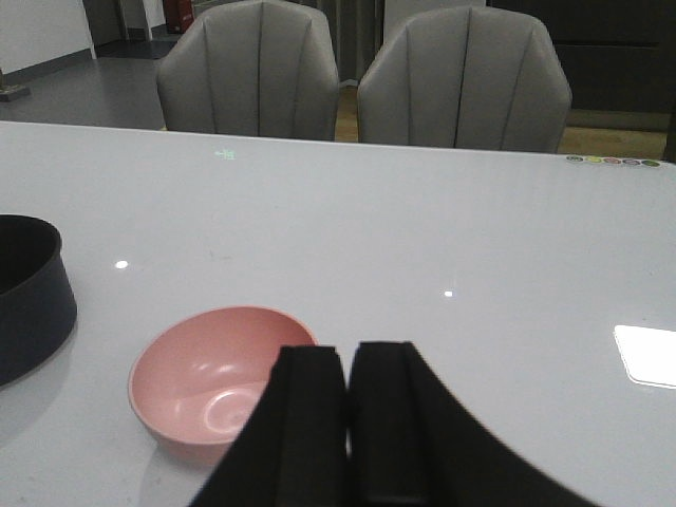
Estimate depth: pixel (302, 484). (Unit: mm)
75 mm
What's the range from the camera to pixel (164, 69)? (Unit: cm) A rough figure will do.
129 cm
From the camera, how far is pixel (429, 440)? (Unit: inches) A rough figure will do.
3 in
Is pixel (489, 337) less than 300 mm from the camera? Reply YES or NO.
NO
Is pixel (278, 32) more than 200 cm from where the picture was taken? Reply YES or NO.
NO
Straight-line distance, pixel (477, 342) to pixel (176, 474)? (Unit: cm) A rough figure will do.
27 cm
